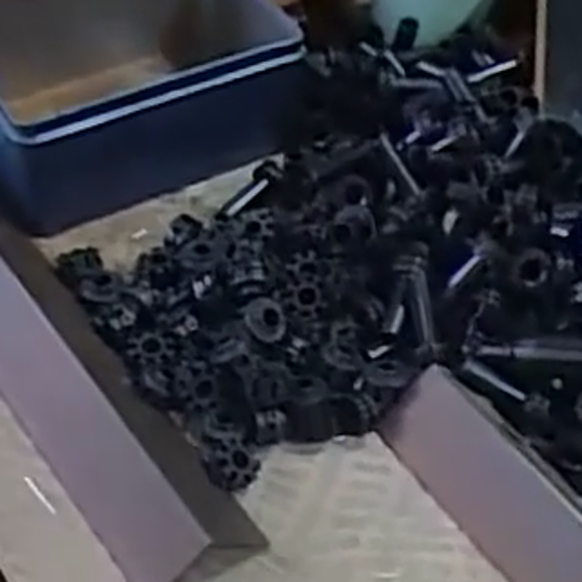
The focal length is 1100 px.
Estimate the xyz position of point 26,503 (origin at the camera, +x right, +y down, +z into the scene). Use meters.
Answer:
(-0.100, 0.080, 0.406)

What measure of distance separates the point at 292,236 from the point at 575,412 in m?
0.149

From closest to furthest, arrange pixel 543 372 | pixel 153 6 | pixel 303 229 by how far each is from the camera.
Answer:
pixel 543 372, pixel 303 229, pixel 153 6

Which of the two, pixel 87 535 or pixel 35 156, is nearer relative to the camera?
pixel 87 535

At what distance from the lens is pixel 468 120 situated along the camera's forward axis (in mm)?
505

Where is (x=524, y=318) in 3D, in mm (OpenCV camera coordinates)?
(96, 11, 453)

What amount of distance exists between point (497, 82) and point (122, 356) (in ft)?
0.771

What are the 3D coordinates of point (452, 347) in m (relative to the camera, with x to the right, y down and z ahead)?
(0.065, 0.023, 0.444)

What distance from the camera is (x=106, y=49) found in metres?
0.584

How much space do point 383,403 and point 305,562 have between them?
72 millimetres

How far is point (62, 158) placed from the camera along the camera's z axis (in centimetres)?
54.8

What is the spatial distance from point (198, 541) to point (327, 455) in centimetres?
7.5

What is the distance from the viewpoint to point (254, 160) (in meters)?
0.544

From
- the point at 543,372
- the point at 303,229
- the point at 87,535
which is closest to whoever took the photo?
the point at 87,535

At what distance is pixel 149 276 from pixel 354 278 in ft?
0.290

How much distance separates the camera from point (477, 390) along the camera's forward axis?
436 mm

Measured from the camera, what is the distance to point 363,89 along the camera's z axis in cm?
55.5

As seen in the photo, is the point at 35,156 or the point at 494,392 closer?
the point at 494,392

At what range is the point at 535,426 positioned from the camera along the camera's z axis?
0.432 meters

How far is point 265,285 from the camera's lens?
44.6cm

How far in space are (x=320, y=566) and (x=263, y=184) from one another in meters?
0.202

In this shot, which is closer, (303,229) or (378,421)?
(378,421)

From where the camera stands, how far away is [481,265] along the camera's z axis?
1.497 feet
